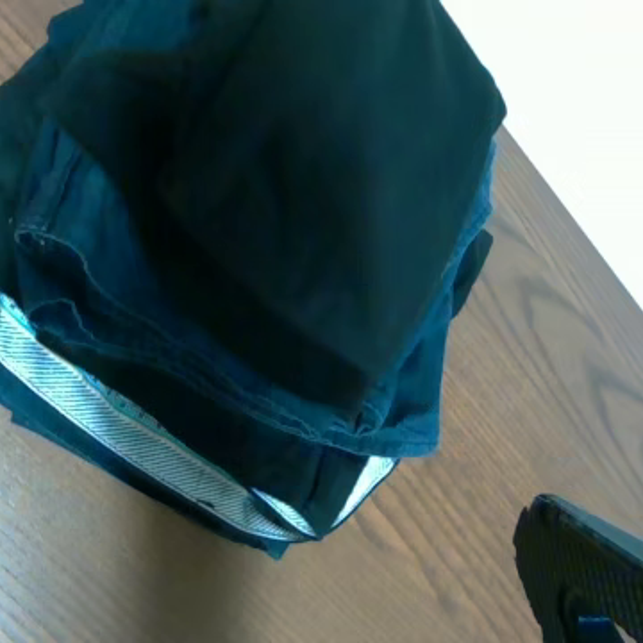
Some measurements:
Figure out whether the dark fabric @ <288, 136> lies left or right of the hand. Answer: right
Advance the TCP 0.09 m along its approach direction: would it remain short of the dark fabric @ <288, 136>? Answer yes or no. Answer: yes
